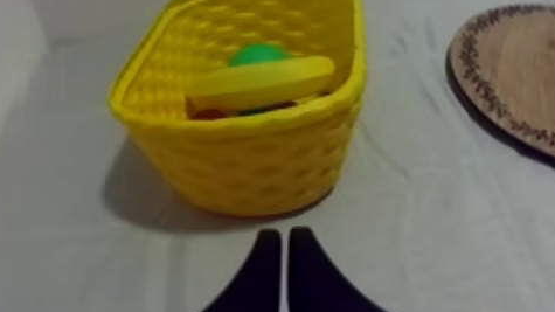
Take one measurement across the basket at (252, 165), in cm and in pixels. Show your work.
True size ~ 17.3 cm
Edge pixels: (110, 96), (360, 96)
Size in the image = 360 - 110 = 250 px
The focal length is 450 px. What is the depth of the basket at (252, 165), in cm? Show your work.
Depth = focal length * true size / size in the image = 450 * 17.3 / 250 = 31.1 cm
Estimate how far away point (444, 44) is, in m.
0.472
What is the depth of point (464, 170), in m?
0.334
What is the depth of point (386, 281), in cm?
27.8
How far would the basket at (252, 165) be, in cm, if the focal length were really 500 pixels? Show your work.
Depth = focal length * true size / size in the image = 500 * 17.3 / 250 = 34.6 cm
